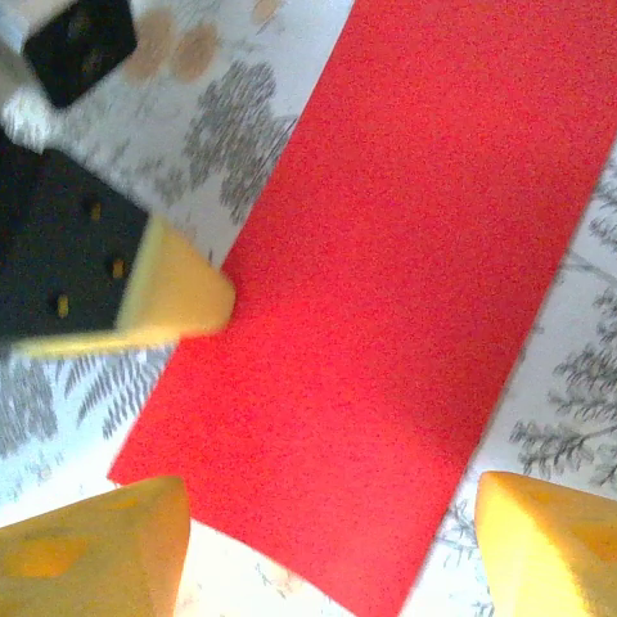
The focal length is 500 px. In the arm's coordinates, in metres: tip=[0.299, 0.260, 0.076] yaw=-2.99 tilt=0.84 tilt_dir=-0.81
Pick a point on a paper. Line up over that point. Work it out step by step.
Paper: at (426, 283)
Where the gripper would land: (446, 469)
Offset right in the picture ≈ -0.003 m
Offset up in the picture ≈ 0.055 m
Picture right, in the arm's axes = (cos(yaw), sin(yaw)) = (cos(-2.99), sin(-2.99)) = (-0.989, -0.151)
Picture up, in the arm's axes = (-sin(yaw), cos(yaw)) = (0.151, -0.989)
Move = offset right × picture right + offset up × picture up = -0.003 × (-0.989, -0.151) + 0.055 × (0.151, -0.989) = (0.011, -0.054) m
New position = tip + move = (0.299, 0.260) + (0.011, -0.054) = (0.310, 0.206) m
Distance to move = √(0.011² + (-0.054)²) = 0.055 m
Lined up before the move (within 0.02 m)? 0.055 ≥ 0.02, so no
